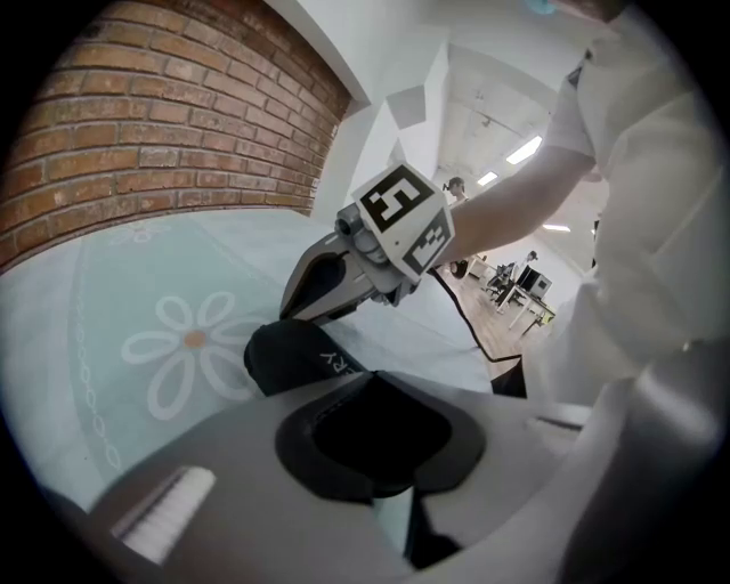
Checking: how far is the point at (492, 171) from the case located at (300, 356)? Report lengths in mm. ~5656 mm.
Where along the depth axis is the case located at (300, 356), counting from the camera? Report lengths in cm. ~11.0 cm.
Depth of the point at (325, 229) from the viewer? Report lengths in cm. ~60.1 cm.
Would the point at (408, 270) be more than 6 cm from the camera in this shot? Yes.
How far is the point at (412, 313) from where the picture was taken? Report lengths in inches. ~12.9 in.
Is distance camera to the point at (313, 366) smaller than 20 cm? Yes.
